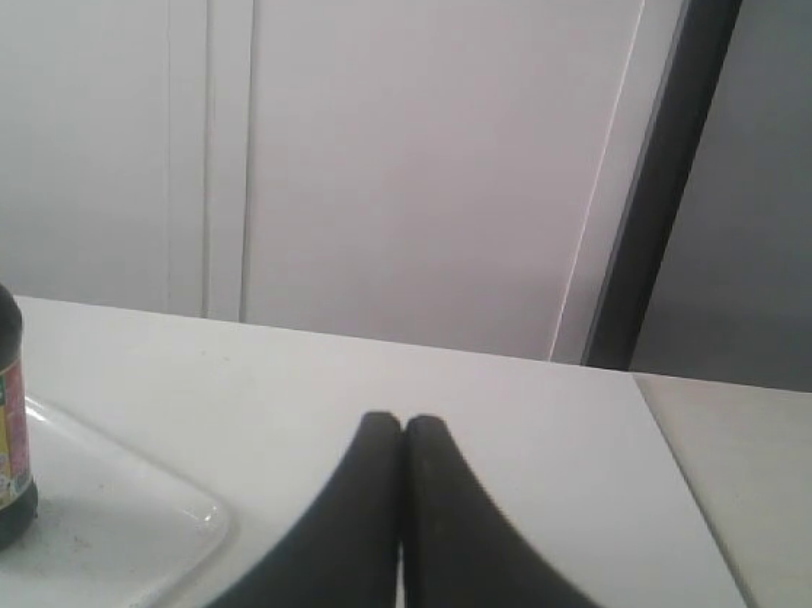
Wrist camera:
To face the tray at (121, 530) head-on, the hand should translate 18.5 cm left and 25.7 cm down.
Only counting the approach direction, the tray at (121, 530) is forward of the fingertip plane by 29.8 cm.
